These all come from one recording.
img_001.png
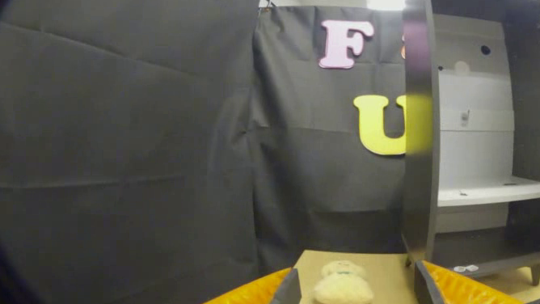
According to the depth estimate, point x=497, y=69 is 59.2 cm from the camera.
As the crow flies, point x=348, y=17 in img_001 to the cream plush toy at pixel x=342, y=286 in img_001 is 156.7 cm.
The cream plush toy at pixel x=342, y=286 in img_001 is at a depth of 54.8 cm.
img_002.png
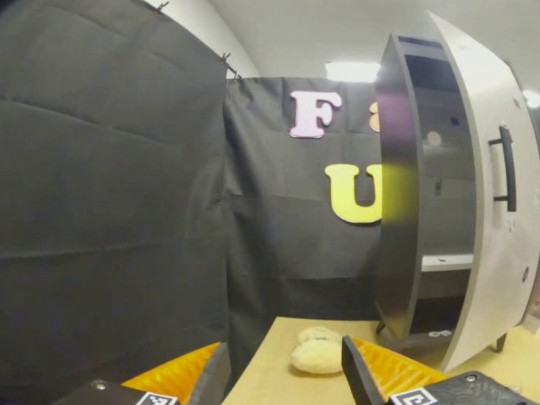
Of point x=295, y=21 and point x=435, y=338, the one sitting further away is point x=295, y=21.
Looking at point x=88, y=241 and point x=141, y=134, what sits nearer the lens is point x=88, y=241.
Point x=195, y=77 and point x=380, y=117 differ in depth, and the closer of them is point x=380, y=117.
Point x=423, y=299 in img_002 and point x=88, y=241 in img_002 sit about 105.9 cm from each other.
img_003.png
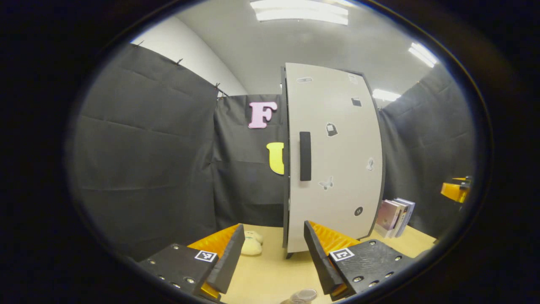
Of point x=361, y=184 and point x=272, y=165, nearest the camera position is point x=361, y=184.
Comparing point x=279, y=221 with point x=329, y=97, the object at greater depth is point x=279, y=221.
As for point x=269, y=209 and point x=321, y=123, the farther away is point x=269, y=209.
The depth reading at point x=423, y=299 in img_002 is 68.0 cm.
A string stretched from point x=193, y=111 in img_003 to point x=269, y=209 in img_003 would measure 121.0 cm.
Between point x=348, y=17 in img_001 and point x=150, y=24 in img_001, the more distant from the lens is point x=348, y=17 in img_001.
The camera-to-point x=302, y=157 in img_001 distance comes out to 119.0 cm.
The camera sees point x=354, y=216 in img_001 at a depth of 109.8 cm.
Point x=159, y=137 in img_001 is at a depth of 83.8 cm.
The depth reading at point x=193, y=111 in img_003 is 105.3 cm.
